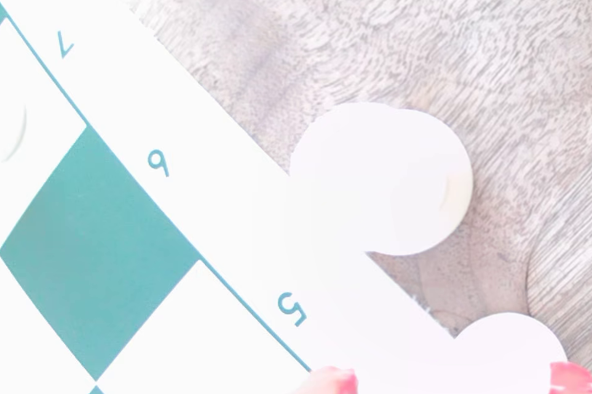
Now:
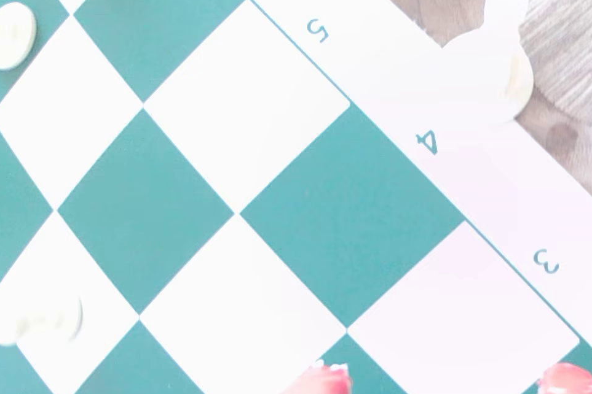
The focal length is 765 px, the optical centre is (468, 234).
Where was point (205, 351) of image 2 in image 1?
out of view
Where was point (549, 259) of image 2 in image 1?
out of view
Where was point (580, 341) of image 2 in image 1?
out of view
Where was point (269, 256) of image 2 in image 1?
out of view
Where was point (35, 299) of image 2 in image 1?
out of view
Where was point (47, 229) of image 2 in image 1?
out of view
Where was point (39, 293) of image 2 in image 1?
out of view
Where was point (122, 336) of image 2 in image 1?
out of view
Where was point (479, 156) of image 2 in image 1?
out of view
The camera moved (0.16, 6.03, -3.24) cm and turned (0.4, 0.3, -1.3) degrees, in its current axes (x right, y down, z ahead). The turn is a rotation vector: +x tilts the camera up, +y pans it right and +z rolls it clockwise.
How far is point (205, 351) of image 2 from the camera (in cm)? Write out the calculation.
Match in image 1: out of view, so can't triangulate
Depth: about 16.8 cm
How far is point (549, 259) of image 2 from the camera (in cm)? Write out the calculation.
Match in image 1: out of view, so can't triangulate
Depth: about 16.7 cm
